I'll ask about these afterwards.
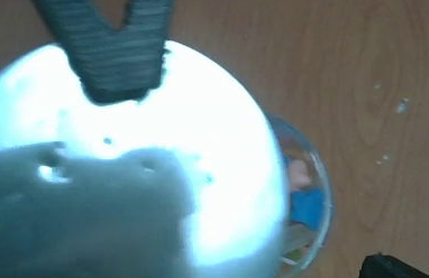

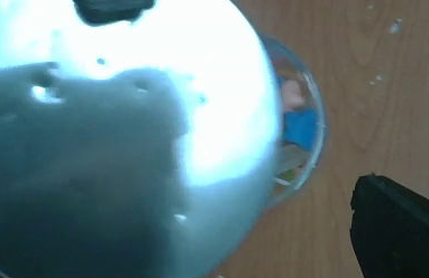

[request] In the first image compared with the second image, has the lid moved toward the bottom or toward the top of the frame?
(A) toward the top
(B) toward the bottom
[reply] (B) toward the bottom
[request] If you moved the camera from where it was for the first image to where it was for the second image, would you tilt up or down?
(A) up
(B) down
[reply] (B) down
